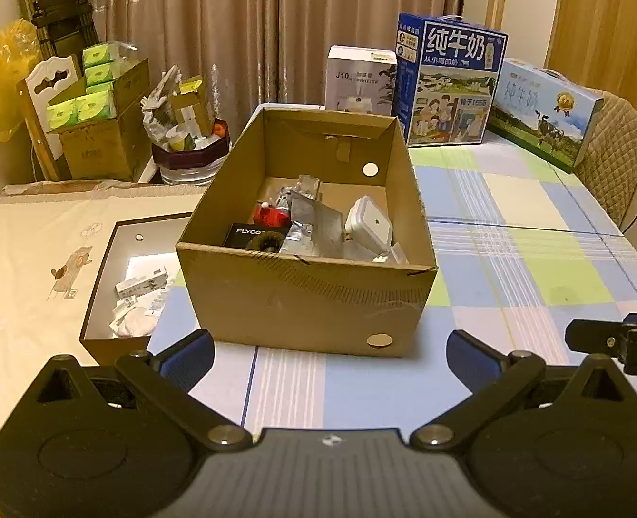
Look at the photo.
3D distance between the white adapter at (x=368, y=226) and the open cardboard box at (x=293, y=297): 0.173m
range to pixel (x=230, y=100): 1.681m
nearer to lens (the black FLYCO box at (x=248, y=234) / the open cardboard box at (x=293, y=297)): the open cardboard box
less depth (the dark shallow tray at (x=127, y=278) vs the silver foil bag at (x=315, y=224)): the silver foil bag
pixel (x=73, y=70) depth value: 1.087m
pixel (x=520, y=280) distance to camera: 0.441m
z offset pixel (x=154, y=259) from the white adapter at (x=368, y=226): 0.377m
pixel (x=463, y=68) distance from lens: 0.604m
